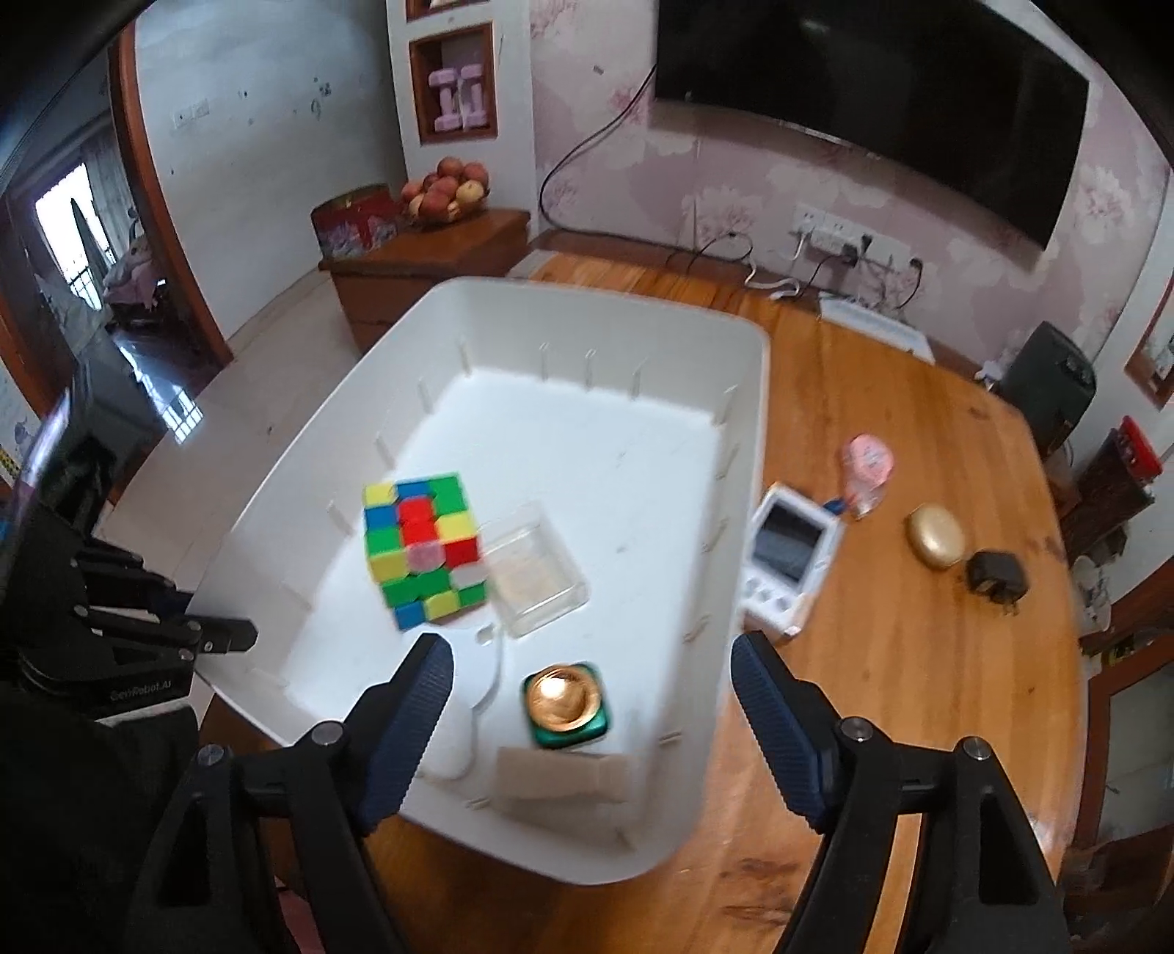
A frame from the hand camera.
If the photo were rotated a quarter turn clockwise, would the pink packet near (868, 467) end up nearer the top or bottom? bottom
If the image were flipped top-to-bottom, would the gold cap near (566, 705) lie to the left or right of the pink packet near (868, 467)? left
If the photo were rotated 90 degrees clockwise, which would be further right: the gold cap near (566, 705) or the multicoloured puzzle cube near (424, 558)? the multicoloured puzzle cube
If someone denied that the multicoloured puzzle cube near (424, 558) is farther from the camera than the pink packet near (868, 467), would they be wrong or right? right
